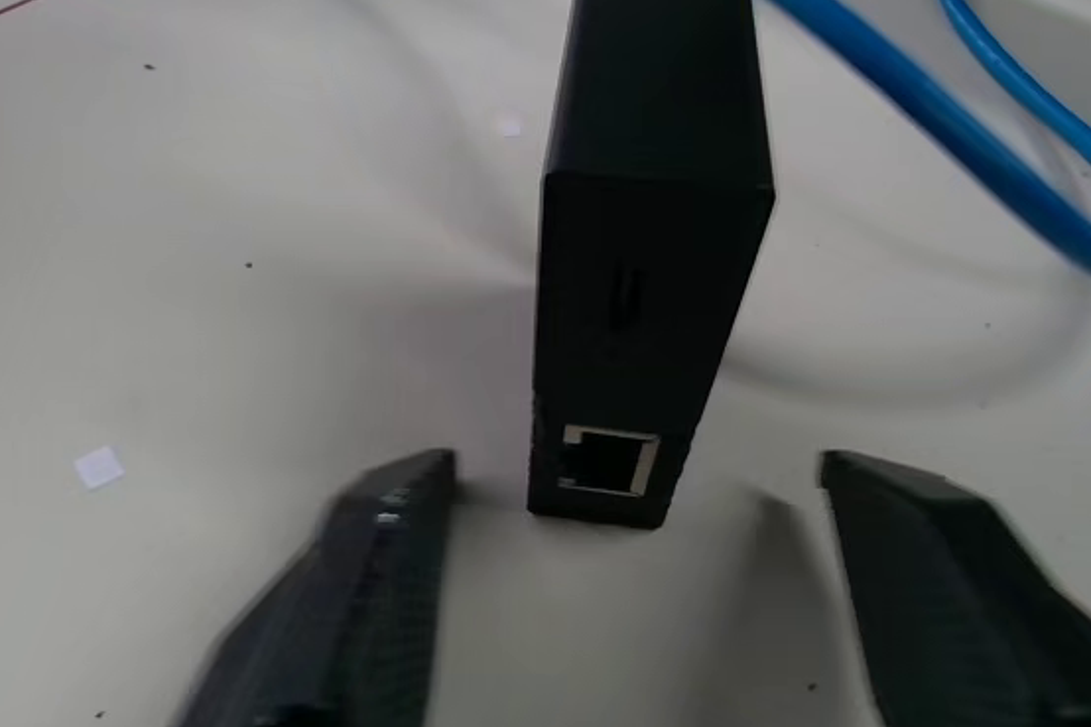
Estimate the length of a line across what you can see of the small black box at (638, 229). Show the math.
Physical span ~ 1.9 cm
Endpoints: (541, 217), (758, 245)
Apparent span = sqrt((758 - 541)**2 + (245 - 217)**2) = 219 px
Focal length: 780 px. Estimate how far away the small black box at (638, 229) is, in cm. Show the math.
Depth = focal length * physical span / apparent span = 780 * 1.9 / 219 = 6.8 cm
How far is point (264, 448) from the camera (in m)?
0.106
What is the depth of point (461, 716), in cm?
8.8
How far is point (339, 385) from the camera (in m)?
0.112
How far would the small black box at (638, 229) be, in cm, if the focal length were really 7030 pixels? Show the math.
Depth = focal length * physical span / apparent span = 7030 * 1.9 / 219 = 61.0 cm
